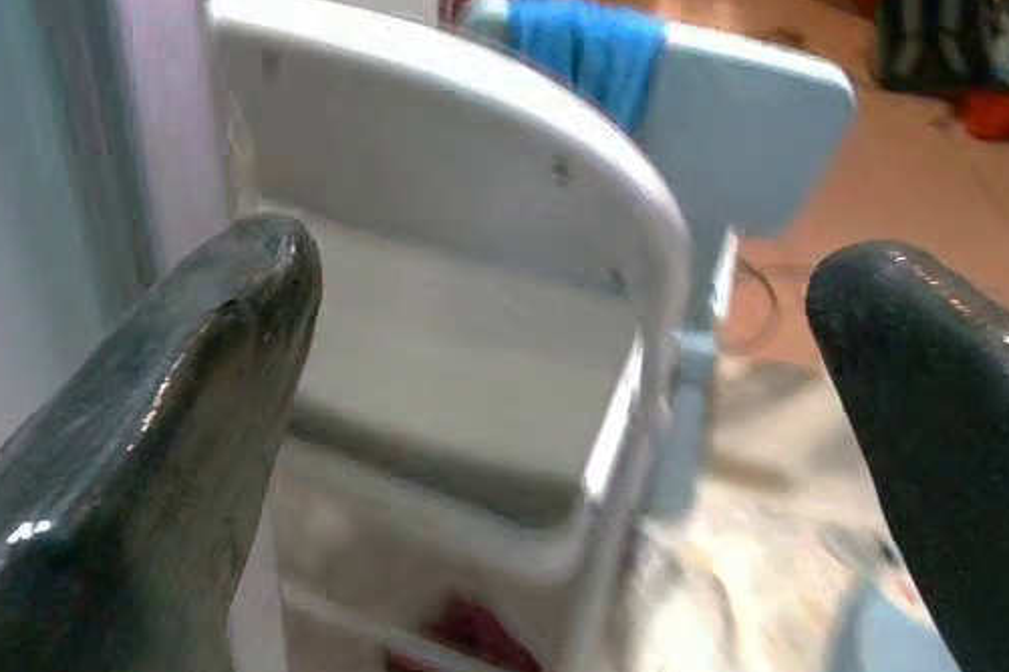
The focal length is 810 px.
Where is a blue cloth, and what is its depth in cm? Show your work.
Pixel: (579, 51)
Opposite edges: (503, 37), (653, 78)
Apparent size = sqrt((653 - 503)^2 + (78 - 37)^2) = 156 px
True size ≈ 13.5 cm
Depth = focal length * true size / apparent size = 810 * 13.5 / 156 = 70.1 cm
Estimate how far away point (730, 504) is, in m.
1.062
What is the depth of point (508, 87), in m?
0.390
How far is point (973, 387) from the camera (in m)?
0.071
